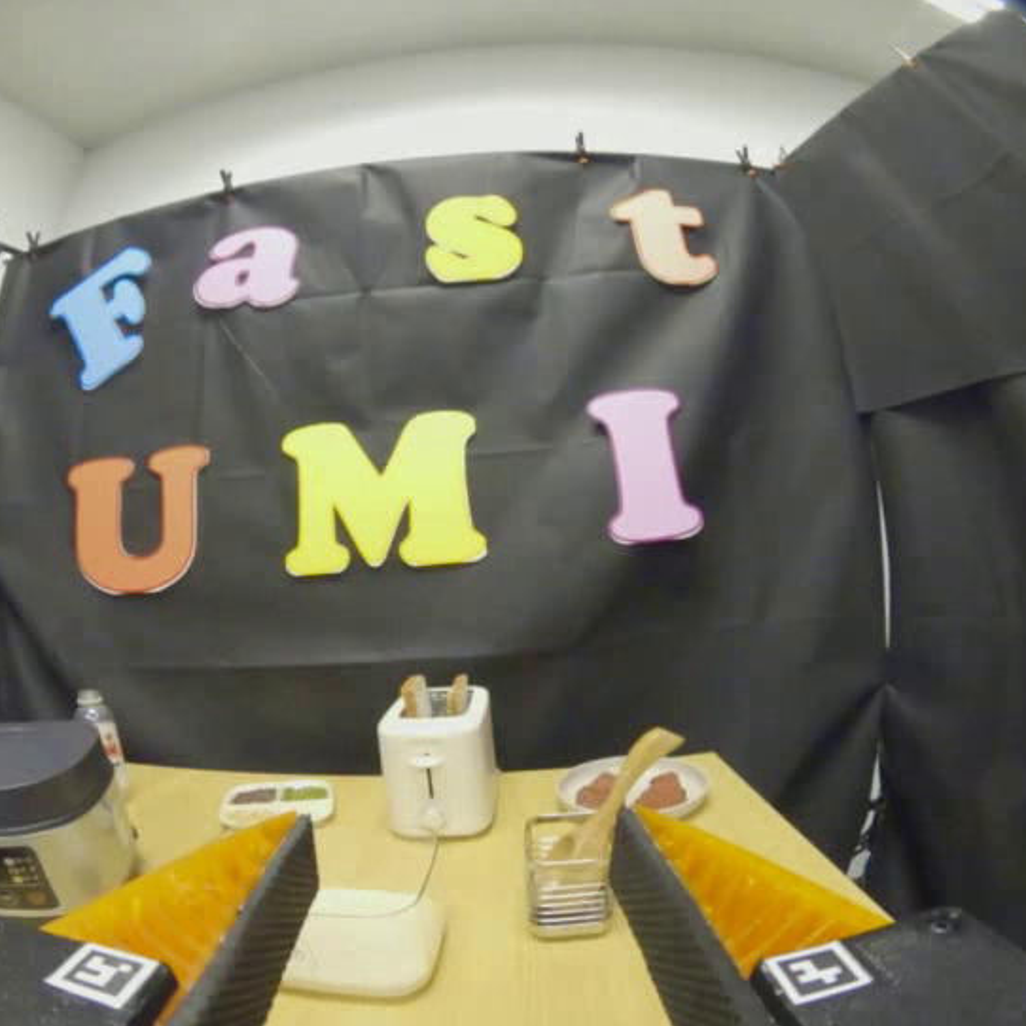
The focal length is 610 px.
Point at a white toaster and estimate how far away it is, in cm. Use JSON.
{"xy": [438, 761], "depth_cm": 66.2}
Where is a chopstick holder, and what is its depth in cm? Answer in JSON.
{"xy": [570, 879], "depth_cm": 44.4}
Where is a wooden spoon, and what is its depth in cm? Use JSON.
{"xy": [648, 754], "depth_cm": 47.6}
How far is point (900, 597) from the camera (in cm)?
90.5
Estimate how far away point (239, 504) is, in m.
1.038
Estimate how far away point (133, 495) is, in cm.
101.8
